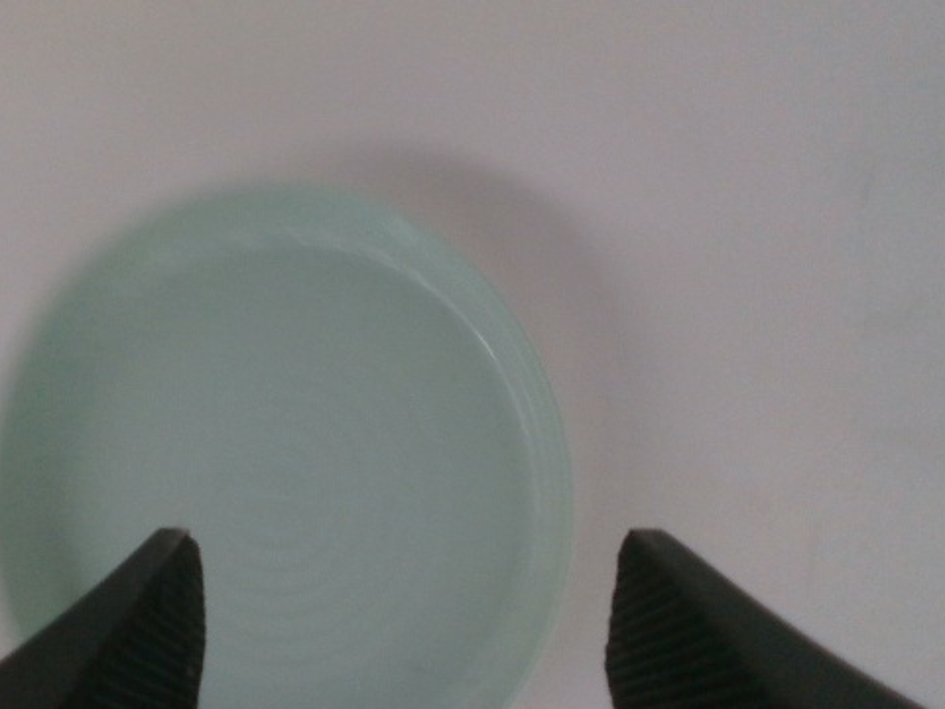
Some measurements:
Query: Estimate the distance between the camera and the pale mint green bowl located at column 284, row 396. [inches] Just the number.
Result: 10.9
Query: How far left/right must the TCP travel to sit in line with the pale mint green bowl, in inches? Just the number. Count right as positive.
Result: -1.2
